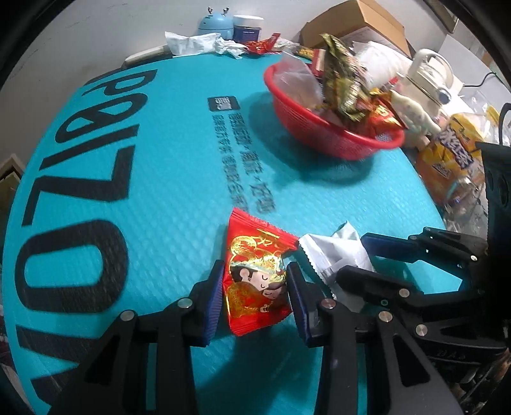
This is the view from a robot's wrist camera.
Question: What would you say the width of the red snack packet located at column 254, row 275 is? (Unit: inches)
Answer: 1.4 inches

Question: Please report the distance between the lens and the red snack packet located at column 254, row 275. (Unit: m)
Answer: 0.106 meters

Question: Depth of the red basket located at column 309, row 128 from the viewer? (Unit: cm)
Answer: 15.9 centimeters

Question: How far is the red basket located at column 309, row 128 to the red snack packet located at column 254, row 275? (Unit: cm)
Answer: 13.3 centimeters

